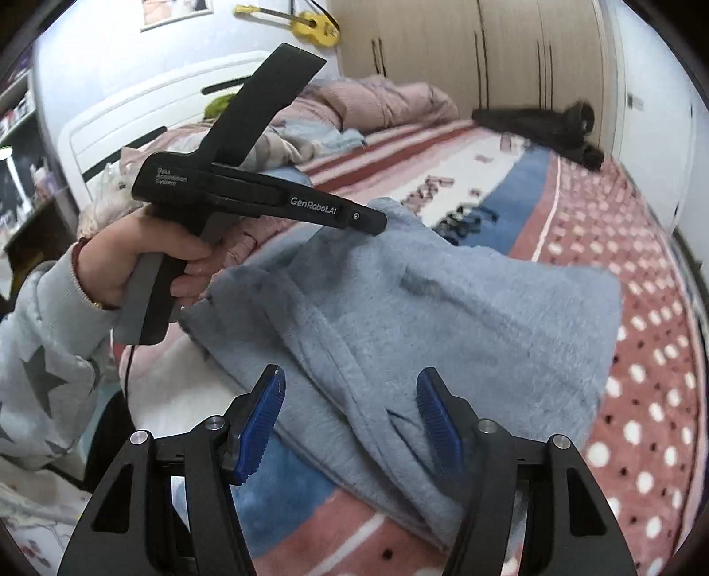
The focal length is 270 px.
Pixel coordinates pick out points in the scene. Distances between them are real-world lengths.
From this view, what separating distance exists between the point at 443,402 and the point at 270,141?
0.349 metres

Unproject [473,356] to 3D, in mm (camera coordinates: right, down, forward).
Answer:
(67, 29, 133)

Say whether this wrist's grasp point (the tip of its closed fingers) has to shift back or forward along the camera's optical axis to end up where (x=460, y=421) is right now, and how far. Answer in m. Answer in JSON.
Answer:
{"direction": "back", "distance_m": 0.053}

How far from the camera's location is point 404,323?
0.162 m

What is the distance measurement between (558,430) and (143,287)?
241mm

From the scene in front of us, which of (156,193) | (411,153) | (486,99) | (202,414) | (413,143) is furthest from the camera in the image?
(486,99)

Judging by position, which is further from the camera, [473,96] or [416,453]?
[473,96]

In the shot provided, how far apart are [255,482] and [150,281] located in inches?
5.60

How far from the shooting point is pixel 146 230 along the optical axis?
0.365 feet

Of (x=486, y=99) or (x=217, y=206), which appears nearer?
(x=217, y=206)

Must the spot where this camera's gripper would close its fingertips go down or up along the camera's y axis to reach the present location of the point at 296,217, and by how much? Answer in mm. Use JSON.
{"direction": "up", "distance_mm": 80}

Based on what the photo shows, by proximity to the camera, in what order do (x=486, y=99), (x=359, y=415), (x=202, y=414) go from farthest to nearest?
(x=486, y=99) > (x=202, y=414) > (x=359, y=415)

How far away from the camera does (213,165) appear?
0.351ft

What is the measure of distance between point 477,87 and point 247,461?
2100 mm

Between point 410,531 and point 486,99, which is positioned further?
point 486,99

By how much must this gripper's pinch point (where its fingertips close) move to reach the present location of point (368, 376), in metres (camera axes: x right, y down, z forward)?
(0.010, 0.004, 0.016)

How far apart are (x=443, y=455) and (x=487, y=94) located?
6.803 feet

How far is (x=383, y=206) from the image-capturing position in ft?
0.735

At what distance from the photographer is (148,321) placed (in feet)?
0.477

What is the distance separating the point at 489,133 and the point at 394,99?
1.202 feet

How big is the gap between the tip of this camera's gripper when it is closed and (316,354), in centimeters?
3.8

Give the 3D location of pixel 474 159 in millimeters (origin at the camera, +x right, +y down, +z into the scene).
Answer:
(287, -324, 509)

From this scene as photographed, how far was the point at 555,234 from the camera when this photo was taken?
10.71 inches

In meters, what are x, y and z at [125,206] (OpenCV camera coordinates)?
(-0.737, -0.320, 0.643)

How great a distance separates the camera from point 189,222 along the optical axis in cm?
12.2

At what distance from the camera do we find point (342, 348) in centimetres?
15.8

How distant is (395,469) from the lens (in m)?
0.110
